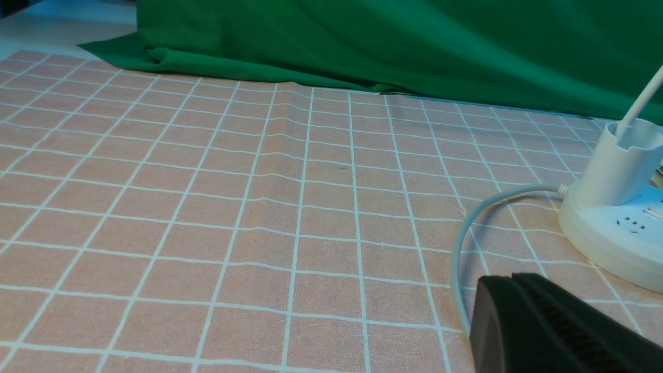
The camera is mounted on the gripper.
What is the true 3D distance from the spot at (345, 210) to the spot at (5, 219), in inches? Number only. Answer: 9.4
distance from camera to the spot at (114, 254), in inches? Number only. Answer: 11.9
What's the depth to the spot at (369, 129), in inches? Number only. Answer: 20.0
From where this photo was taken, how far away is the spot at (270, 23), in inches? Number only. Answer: 22.0
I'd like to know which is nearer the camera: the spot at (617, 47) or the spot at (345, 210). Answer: spot at (345, 210)
